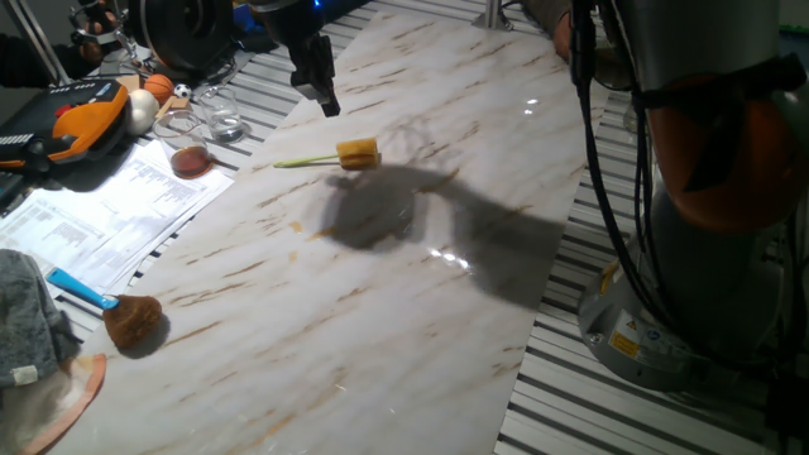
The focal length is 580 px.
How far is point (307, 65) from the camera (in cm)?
75.7
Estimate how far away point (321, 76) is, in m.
0.786
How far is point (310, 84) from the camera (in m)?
0.750
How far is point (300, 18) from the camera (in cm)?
71.9
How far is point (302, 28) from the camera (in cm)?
72.7
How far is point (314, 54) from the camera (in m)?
0.764
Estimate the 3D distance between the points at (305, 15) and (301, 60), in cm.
5.6
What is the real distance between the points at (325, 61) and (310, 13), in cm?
8.3
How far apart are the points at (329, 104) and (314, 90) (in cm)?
5.3
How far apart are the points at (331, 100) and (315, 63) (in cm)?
6.2
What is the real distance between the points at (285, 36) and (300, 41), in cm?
2.0
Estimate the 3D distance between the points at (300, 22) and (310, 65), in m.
0.058
